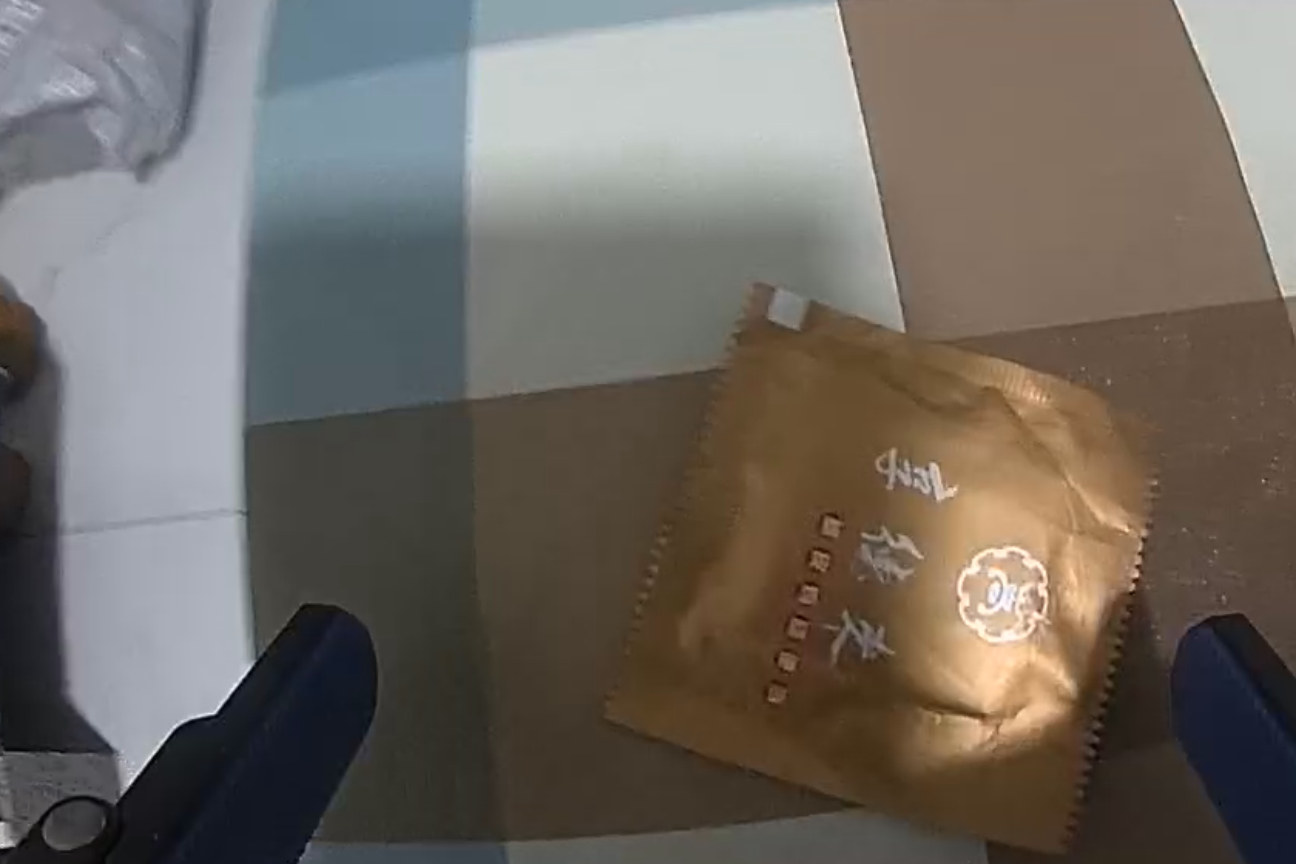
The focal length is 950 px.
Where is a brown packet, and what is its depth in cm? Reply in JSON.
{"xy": [901, 534], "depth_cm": 12.3}
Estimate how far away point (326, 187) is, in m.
0.147
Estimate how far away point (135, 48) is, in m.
0.588
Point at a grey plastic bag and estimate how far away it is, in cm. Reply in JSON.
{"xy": [53, 47], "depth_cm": 55.4}
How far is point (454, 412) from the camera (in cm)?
13.4
